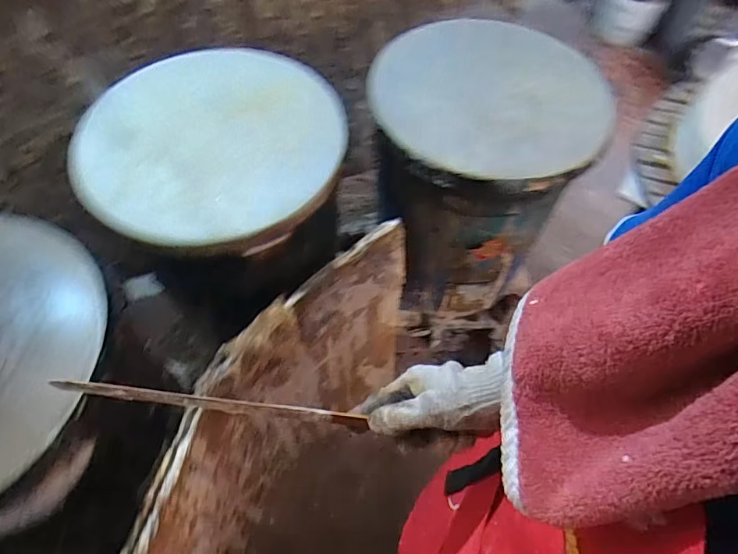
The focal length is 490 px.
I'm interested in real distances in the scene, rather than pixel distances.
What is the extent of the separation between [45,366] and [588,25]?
2685 millimetres

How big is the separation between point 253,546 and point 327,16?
4.112 ft

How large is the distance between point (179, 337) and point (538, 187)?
760mm

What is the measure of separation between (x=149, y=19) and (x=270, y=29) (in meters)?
0.232

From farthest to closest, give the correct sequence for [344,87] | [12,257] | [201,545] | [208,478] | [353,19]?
1. [344,87]
2. [353,19]
3. [201,545]
4. [208,478]
5. [12,257]

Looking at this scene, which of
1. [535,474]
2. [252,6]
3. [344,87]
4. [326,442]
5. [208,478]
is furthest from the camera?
[326,442]

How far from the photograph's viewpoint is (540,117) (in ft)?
2.490

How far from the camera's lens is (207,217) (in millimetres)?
682

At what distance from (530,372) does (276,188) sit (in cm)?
54.6

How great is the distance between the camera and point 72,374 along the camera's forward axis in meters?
0.555

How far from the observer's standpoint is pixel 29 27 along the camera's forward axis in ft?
2.812

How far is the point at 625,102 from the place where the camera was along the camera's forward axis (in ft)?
7.486

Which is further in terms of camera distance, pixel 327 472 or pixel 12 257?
pixel 327 472

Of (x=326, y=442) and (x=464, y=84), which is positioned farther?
(x=326, y=442)

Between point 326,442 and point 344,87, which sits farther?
point 326,442

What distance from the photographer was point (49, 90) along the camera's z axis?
973 mm

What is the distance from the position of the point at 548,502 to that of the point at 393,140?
0.600 metres

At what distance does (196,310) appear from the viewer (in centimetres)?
102.3

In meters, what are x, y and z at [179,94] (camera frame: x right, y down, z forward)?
(-0.299, -0.288, 0.778)

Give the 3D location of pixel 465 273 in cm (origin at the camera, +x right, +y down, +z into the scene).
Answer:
(19.3, -0.7, 98.6)

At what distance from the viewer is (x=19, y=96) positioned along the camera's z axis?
0.966m

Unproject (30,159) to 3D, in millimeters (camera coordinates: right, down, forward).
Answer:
(-744, -258, 1082)

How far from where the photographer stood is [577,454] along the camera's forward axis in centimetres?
25.6
